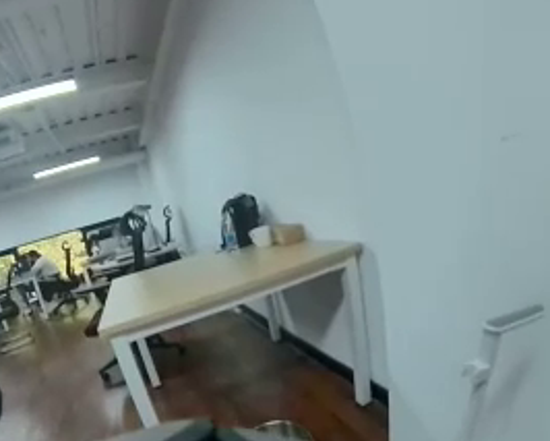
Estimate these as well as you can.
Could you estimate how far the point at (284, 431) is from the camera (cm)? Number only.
91.7
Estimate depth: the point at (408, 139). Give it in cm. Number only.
68.4
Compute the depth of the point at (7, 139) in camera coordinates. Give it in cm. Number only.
341.4
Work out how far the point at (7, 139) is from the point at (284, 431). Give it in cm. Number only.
493.3
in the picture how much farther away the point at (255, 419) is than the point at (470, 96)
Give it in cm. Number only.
81.1
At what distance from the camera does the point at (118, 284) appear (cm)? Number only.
150.2
